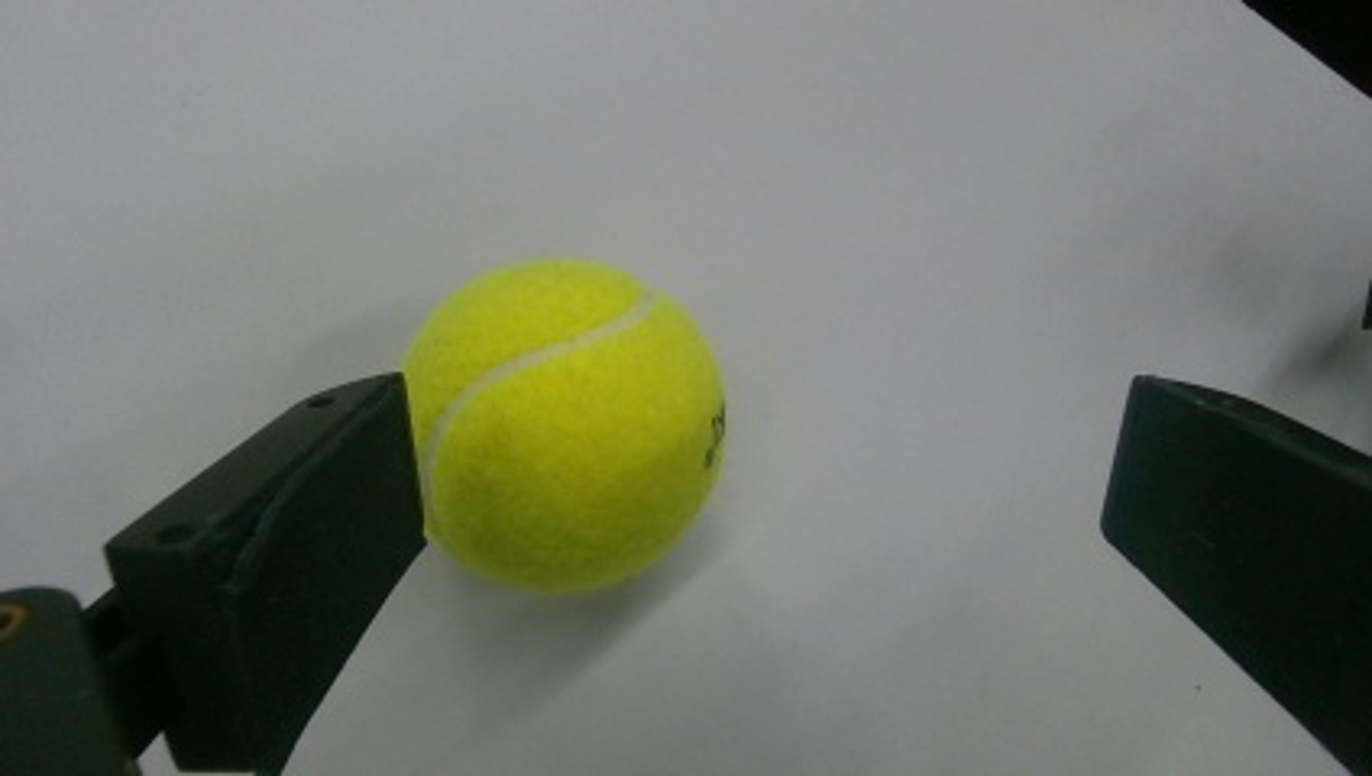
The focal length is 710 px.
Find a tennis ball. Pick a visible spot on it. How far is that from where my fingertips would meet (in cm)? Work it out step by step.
Where the fingertips would meet: at (749, 400), depth ≈ 11.2 cm
Tennis ball: at (561, 425), depth ≈ 11.4 cm
Ahead = object depth - fingertip depth = 11.4 - 11.2 = 0.2 cm
Right of the fingertips ≈ -3.0 cm
Down from the fingertips ≈ 0.4 cm
Straight-line distance = √(ahead² + right² + down²) = √(0.2² + (-3.0)² + 0.4²) = 3.0 cm
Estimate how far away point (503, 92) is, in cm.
22.4
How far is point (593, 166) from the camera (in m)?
0.22
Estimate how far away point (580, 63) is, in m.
0.24
